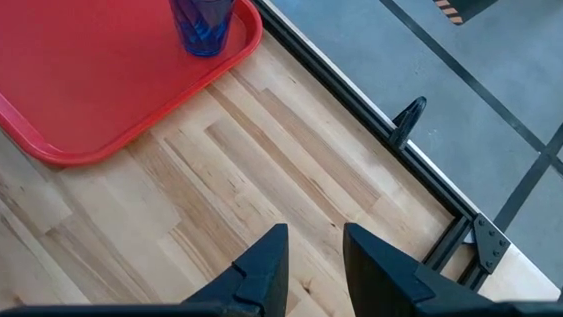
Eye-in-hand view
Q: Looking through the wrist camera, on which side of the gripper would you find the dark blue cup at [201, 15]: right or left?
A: Left.
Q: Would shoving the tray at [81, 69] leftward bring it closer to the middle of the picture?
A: No.
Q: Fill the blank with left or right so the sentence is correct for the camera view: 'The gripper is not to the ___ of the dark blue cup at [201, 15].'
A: Left.
